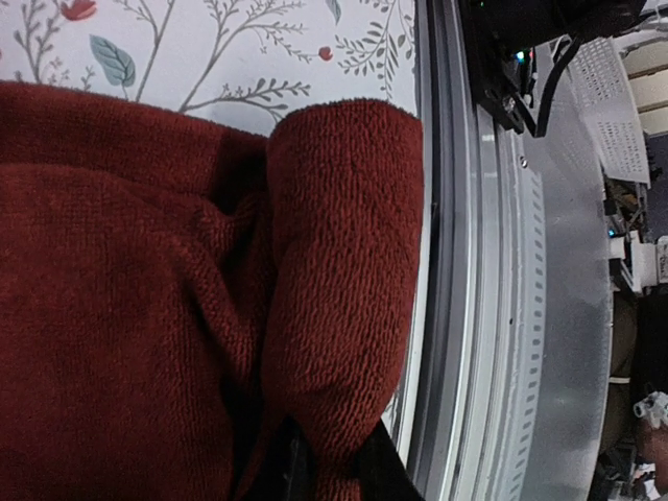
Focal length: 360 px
Is it a move to the right to line the TCP up with the cloth at <207, 279>?
a) No b) Yes
a
How far off is the cloth at <207, 279> from whoever took this picture?
a) 18.1 cm b) 8.5 cm
b
Gripper-frame vertical error to the cloth at <207, 279>?
a) up 4.3 cm b) down 4.3 cm
a
